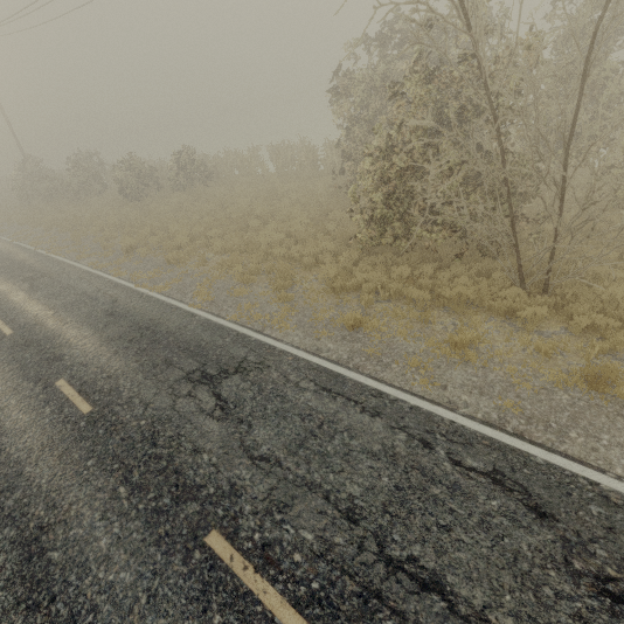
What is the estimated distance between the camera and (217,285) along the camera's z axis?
1193cm

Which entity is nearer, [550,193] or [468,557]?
[468,557]

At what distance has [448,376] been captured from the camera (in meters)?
7.25

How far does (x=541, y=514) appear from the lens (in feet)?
16.0

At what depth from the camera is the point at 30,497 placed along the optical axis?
605cm

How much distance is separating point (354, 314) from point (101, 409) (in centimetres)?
579

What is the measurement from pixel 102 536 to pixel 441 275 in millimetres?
8785

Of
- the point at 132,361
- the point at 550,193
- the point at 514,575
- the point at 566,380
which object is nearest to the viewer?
the point at 514,575

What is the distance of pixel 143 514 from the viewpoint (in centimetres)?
552

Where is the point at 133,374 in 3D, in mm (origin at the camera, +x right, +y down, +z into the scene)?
(-4053, 1396, 8317)

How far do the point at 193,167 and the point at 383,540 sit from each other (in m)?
23.1

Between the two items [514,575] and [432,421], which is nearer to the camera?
[514,575]

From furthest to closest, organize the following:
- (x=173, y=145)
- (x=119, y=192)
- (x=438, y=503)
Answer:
(x=173, y=145), (x=119, y=192), (x=438, y=503)

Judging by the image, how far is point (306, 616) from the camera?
14.0ft

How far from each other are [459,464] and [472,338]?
313 centimetres

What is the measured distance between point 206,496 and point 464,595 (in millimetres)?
3497

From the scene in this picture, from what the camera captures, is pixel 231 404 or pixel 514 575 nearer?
pixel 514 575

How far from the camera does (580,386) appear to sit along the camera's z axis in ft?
21.7

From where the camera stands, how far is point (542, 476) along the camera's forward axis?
5.31 meters

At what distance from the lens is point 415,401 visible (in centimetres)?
668

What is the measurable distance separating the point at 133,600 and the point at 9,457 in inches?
165

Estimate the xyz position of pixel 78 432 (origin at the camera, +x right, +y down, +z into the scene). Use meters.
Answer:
(-4.51, 2.31, 7.06)
